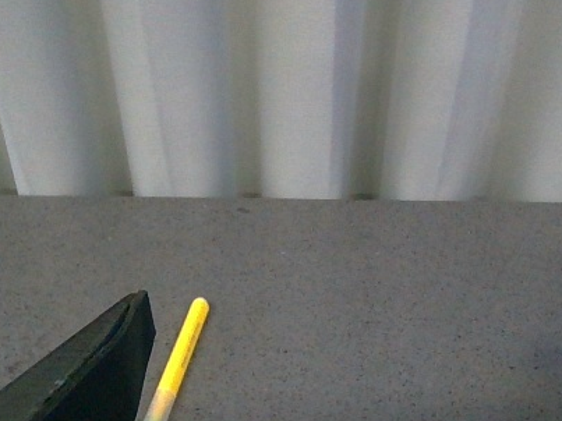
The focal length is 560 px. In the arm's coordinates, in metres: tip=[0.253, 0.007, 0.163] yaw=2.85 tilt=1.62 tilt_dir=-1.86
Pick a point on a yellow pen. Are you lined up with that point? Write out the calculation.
Yellow pen: pixel (162, 400)
Spot straight below the gripper: below the image
Offset right in the image ≈ -0.115 m
Offset up in the image ≈ 0.202 m
Image right, in the arm's axes = (cos(yaw), sin(yaw)) = (cos(2.85), sin(2.85)) = (-0.958, 0.287)
Image up, in the arm's axes = (-sin(yaw), cos(yaw)) = (-0.287, -0.958)
Move = offset right × image right + offset up × image up = -0.115 × (-0.958, 0.287) + 0.202 × (-0.287, -0.958) = (0.052, -0.227) m
New position = tip + move = (0.253, 0.007) + (0.052, -0.227) = (0.305, -0.220) m
Distance to move = √(0.052² + (-0.227)²) = 0.233 m
Lined up (within 0.02 m)? 0.233 ≥ 0.02, so no
